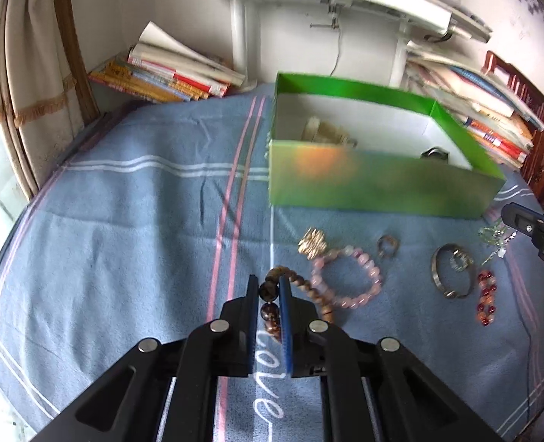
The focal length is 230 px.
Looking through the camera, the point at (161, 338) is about 14.1cm away.
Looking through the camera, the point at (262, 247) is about 19.6cm away.
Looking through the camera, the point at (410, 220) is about 21.6cm away.
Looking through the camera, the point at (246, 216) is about 21.7cm away.
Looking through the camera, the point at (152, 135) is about 31.1cm away.
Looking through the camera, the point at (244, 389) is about 12.4cm away.
